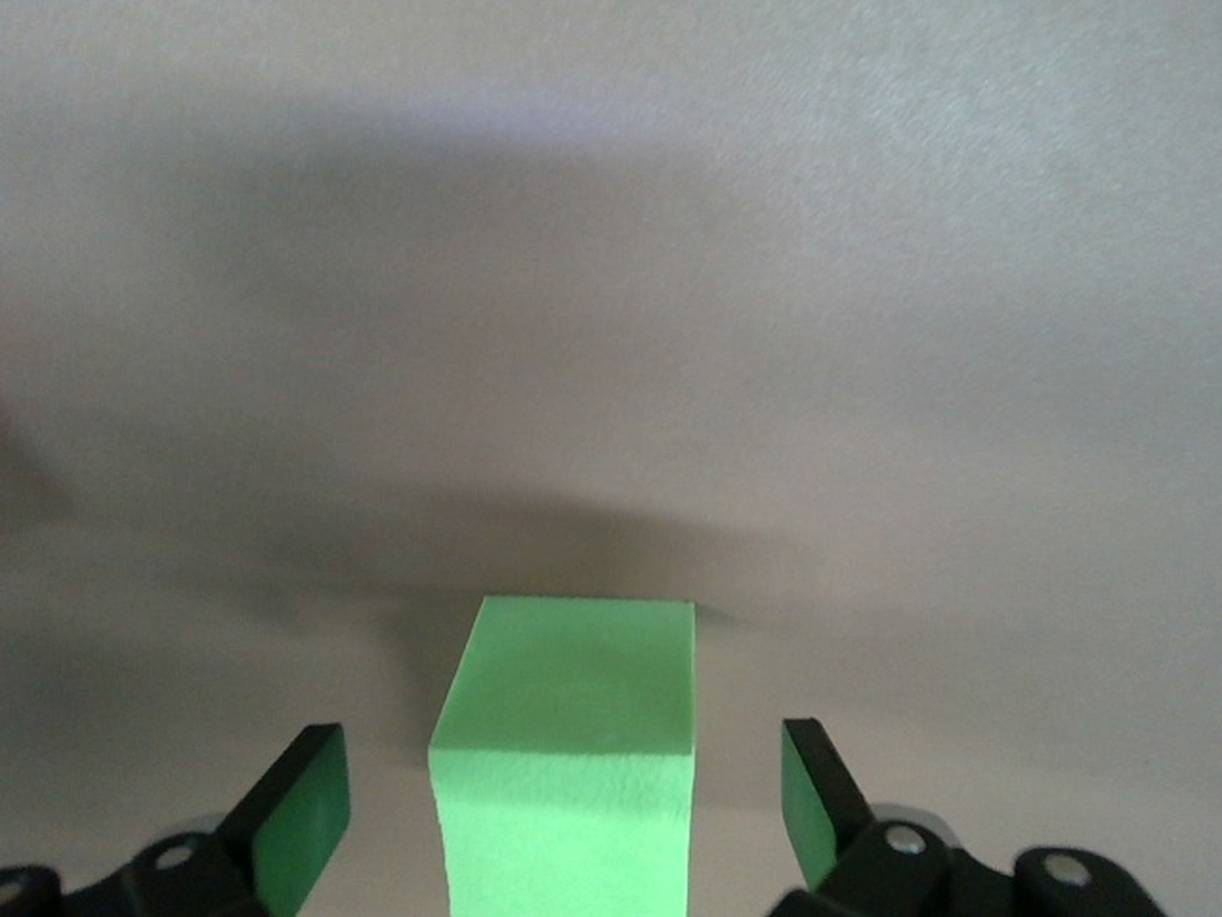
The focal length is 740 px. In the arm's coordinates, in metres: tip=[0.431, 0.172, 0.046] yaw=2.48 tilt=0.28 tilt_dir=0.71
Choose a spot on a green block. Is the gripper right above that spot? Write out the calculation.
Green block: pixel (562, 749)
Where the gripper would land: (567, 730)
Gap right in the picture: about 0.000 m
Gap up in the picture: about 0.006 m (measured parallel to the ground, though from here the point appears below the landing spot)
Picture right, in the arm's axes = (cos(yaw), sin(yaw)) = (cos(2.48), sin(2.48)) = (-0.789, 0.614)
Picture up, in the arm's axes = (-sin(yaw), cos(yaw)) = (-0.614, -0.789)
Move = gap right * picture right + gap up * picture up = 0.000 * (-0.789, 0.614) + 0.006 * (-0.614, -0.789) = (-0.004, -0.005) m
Target = tip + move = (0.431, 0.172) + (-0.004, -0.005) = (0.427, 0.167) m
Length of the move = sqrt((-0.004)^2 + (-0.005)^2) = 0.006 m
Lined up (within 0.02 m)? 0.006 < 0.02, so yes
